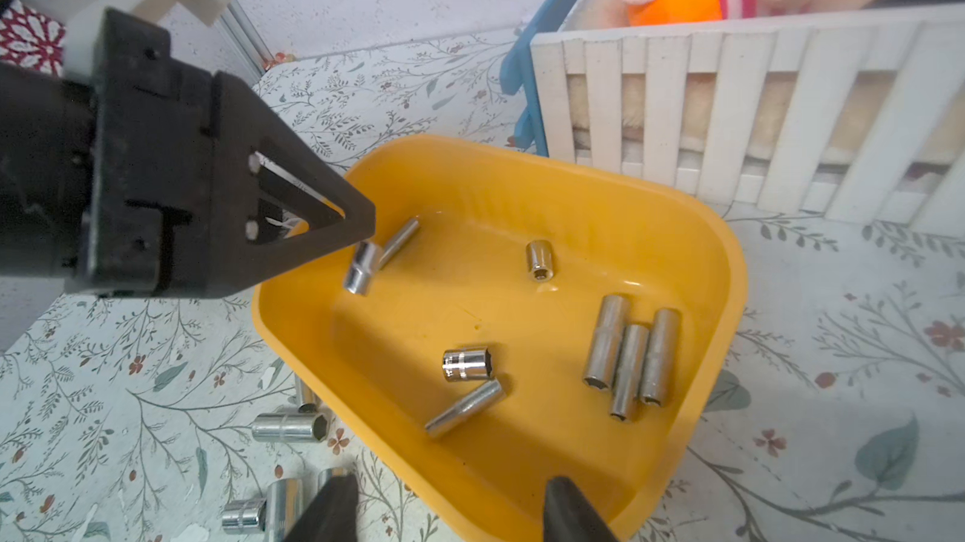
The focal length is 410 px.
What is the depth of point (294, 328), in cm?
26.9
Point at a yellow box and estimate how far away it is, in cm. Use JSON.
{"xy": [640, 241], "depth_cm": 21.8}
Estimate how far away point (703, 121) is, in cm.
22.0
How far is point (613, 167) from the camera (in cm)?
27.1
